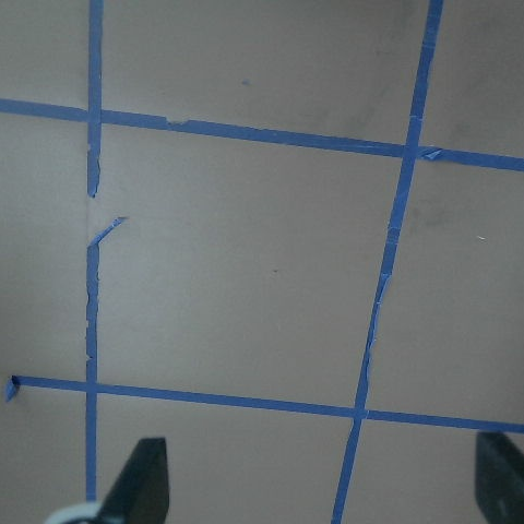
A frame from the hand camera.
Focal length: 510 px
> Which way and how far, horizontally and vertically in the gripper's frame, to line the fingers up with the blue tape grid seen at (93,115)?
15.5 centimeters to the left / 14.6 centimeters up
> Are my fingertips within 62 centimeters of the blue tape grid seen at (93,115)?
Yes
